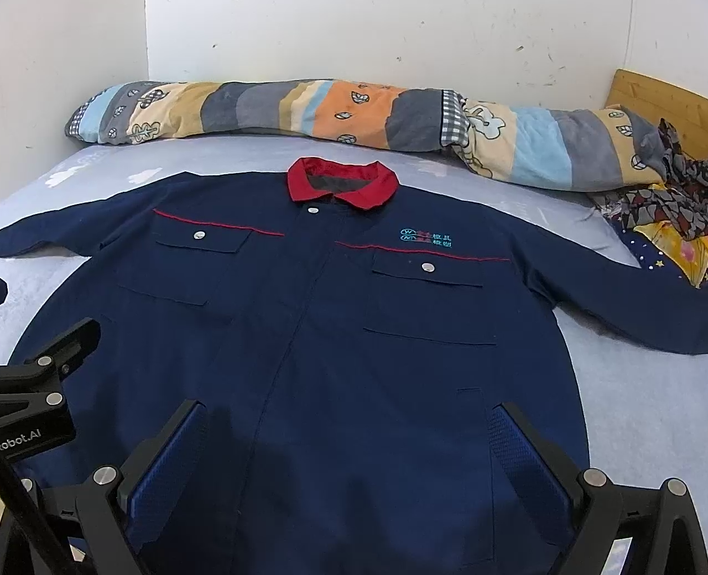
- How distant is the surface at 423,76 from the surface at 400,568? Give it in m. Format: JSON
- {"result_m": 1.26}
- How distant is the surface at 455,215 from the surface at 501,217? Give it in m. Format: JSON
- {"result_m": 0.07}
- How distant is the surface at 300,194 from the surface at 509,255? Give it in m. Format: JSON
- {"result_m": 0.24}
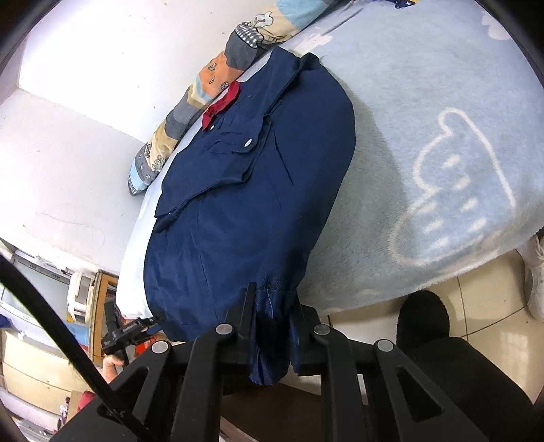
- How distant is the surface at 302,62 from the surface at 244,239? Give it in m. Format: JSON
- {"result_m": 0.26}
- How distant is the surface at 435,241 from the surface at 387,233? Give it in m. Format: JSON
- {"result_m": 0.04}
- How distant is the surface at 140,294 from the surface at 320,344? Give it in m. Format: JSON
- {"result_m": 0.62}
